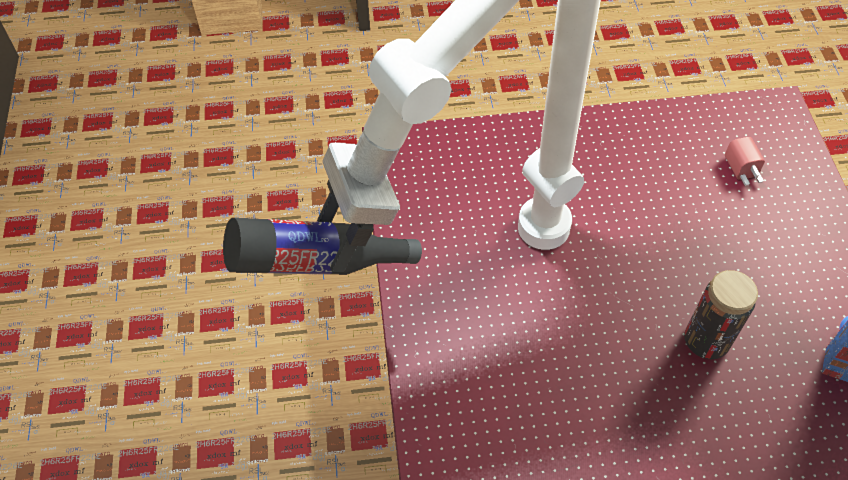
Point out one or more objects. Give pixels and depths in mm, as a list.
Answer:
- bottle (305, 247): 987 mm

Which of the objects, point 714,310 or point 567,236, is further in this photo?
point 567,236

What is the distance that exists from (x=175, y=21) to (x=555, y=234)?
1.647m

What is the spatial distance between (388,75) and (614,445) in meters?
0.567

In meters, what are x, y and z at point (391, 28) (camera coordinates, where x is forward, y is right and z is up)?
(2.502, -0.090, 0.589)

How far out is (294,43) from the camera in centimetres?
247.1

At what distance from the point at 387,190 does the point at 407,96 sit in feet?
0.455

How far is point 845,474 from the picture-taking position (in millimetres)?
1110

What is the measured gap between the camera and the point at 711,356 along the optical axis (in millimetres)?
1186

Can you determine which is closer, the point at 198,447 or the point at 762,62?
the point at 198,447

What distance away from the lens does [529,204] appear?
4.269 ft

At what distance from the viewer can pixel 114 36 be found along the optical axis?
2.491 metres

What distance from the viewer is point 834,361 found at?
115.5 centimetres

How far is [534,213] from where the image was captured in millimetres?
1267

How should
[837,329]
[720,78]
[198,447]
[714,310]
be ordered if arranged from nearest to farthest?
[714,310] < [837,329] < [198,447] < [720,78]

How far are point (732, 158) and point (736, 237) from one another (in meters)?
0.131

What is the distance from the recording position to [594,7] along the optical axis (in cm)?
94.2

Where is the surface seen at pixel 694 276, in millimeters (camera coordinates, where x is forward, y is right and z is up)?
(1272, 383, -52)
